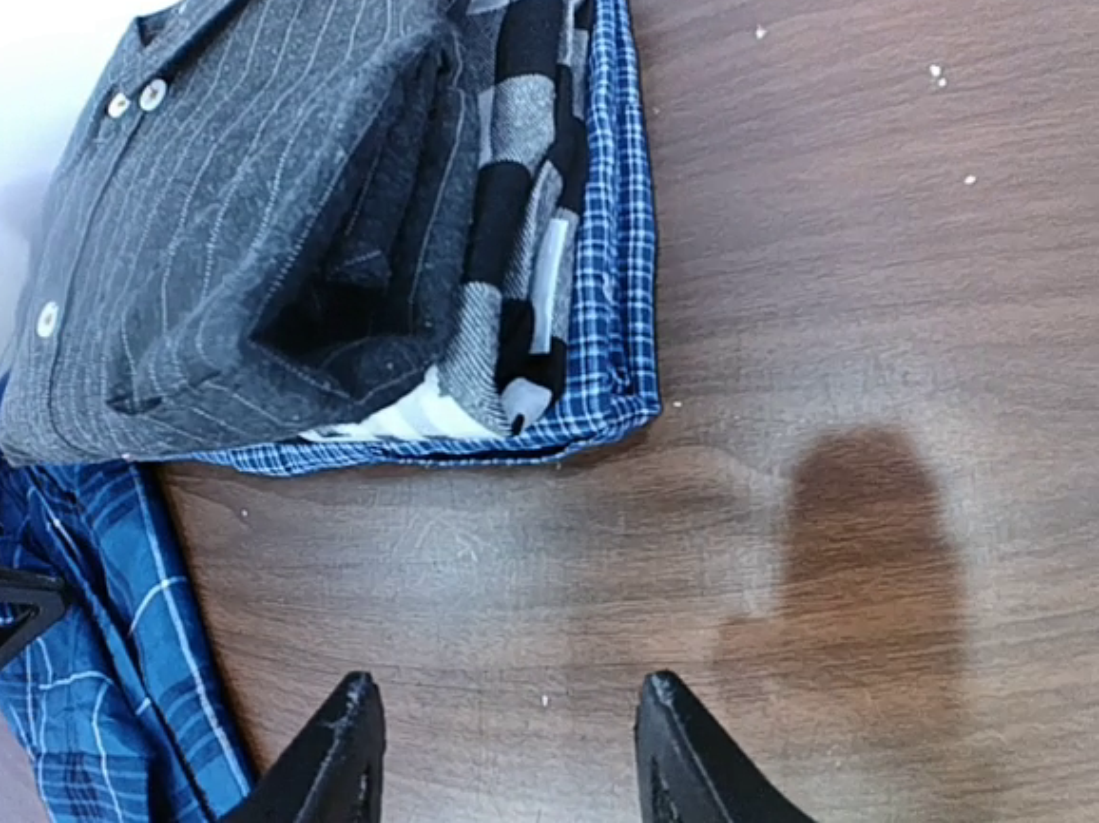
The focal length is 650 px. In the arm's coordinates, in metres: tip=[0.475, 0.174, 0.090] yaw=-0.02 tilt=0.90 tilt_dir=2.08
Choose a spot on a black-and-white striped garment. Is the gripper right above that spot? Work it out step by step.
Black-and-white striped garment: pixel (520, 196)
Where the gripper would land: (664, 651)
Offset right in the image ≈ -0.007 m
Offset up in the image ≈ 0.105 m
Image right, in the arm's axes = (cos(yaw), sin(yaw)) = (cos(-0.02), sin(-0.02)) = (1.000, -0.020)
Image up, in the arm's axes = (-sin(yaw), cos(yaw)) = (0.020, 1.000)
Move = offset right * image right + offset up * image up = -0.007 * (1.000, -0.020) + 0.105 * (0.020, 1.000) = (-0.005, 0.105) m
Goal = tip + move = (0.475, 0.174) + (-0.005, 0.105) = (0.470, 0.279) m
Length of the move = sqrt((-0.005)^2 + 0.105^2) = 0.105 m
Lined up (within 0.02 m)? 0.105 >= 0.02, so no
